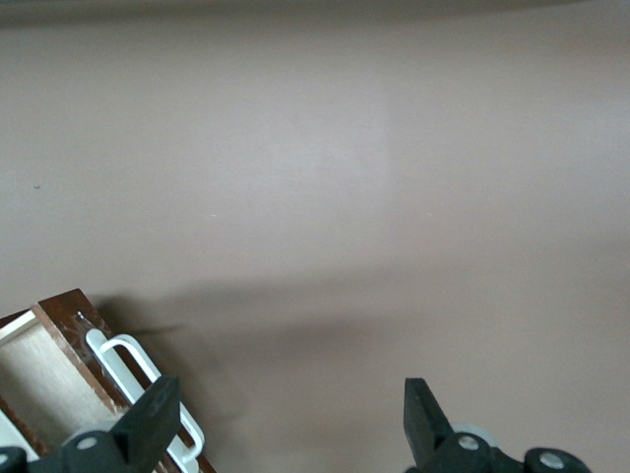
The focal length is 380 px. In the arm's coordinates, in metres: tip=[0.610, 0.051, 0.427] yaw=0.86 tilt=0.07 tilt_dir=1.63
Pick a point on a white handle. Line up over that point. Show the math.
White handle: at (184, 457)
Spot straight below the gripper: (293, 243)
Error right in the image ≈ -0.139 m
Error up in the image ≈ -0.245 m
Image right, in the arm's axes = (cos(yaw), sin(yaw)) = (cos(0.86), sin(0.86)) = (0.652, 0.758)
Image up, in the arm's axes = (-sin(yaw), cos(yaw)) = (-0.758, 0.652)
Move = error right × image right + error up × image up = -0.139 × (0.652, 0.758) + (-0.245) × (-0.758, 0.652) = (0.095, -0.265) m
Goal = tip + move = (0.610, 0.051) + (0.095, -0.265) = (0.705, -0.214) m
Length of the move = √(0.095² + (-0.265)²) = 0.282 m
Lined up before the move (within 0.02 m)? 0.282 ≥ 0.02, so no
